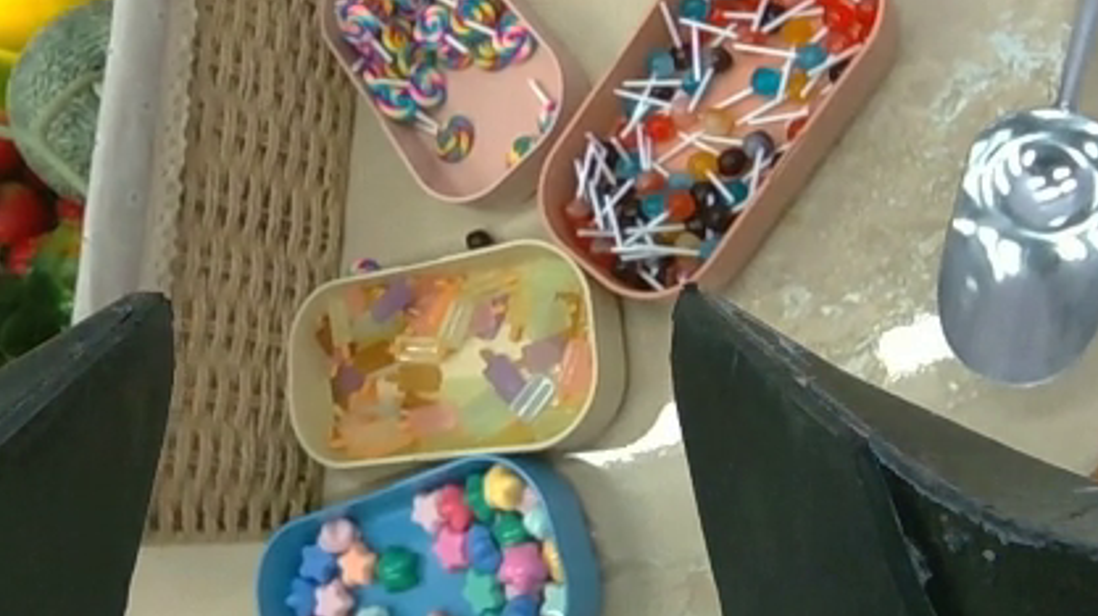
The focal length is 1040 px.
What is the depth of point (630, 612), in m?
0.49
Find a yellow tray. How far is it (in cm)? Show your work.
Location: (448, 354)
Endpoints: (441, 258), (461, 452)
Span in the image = √((461 − 441)² + (452 − 258)²) = 195 px
Physical span ≈ 10.2 cm
Depth = focal length × physical span / span in the image = 1040 × 10.2 / 195 = 54.4 cm
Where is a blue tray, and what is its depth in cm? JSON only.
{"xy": [419, 588], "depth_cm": 54.7}
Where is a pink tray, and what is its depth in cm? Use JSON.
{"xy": [433, 43], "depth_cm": 60.0}
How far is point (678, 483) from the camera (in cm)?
48.9
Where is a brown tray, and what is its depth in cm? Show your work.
Location: (709, 109)
Endpoints: (630, 43), (809, 173)
Span in the image = √((809 − 630)² + (173 − 43)²) = 221 px
Physical span ≈ 10.8 cm
Depth = focal length × physical span / span in the image = 1040 × 10.8 / 221 = 50.8 cm
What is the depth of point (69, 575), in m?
0.11
